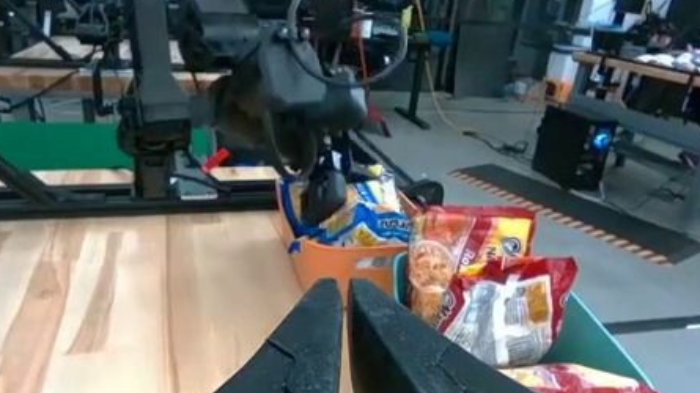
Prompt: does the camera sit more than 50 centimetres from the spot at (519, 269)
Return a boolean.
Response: false

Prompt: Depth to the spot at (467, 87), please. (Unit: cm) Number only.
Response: 582.3

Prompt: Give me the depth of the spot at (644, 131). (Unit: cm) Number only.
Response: 333.4

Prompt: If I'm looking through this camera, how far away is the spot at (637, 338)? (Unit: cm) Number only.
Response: 203.1

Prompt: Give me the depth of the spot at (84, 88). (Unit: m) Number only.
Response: 1.552

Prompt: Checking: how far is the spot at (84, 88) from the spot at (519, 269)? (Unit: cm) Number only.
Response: 155.9

